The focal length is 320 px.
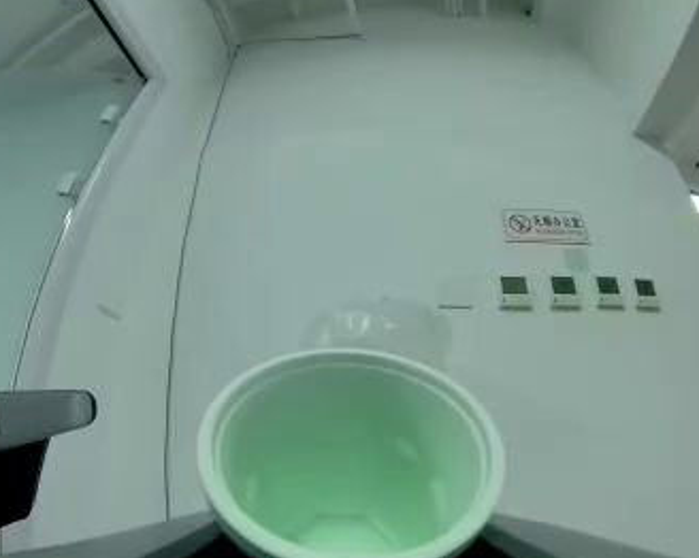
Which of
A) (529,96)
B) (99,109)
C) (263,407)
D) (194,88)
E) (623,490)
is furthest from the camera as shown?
(194,88)

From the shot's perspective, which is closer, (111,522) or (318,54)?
(111,522)

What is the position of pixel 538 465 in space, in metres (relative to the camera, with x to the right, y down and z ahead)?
(0.437, 0.406, 0.586)

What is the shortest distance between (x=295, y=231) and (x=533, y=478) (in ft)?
3.04

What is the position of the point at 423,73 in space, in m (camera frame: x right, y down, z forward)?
(0.324, -0.939, 1.373)

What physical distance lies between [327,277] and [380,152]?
20.56 inches

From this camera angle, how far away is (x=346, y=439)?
0.334 feet

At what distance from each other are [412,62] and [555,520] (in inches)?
71.47

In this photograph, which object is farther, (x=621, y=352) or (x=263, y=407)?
(x=621, y=352)

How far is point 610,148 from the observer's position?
41.41 inches

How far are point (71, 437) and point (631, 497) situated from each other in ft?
4.88

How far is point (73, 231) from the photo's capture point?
0.80m

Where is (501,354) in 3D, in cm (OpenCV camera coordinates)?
(37.5, 17.5, 72.7)

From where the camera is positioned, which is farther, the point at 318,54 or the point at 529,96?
the point at 318,54

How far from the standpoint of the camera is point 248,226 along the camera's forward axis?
1.03 m

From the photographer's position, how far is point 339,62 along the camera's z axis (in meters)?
1.50

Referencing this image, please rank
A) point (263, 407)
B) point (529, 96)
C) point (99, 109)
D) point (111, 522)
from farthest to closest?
point (529, 96) → point (99, 109) → point (111, 522) → point (263, 407)

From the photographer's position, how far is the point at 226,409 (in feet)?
0.29

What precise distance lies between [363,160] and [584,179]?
0.76 metres

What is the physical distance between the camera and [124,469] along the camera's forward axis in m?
0.69

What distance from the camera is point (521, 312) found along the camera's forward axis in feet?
2.54

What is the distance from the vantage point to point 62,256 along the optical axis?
2.483 ft

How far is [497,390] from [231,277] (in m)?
0.80
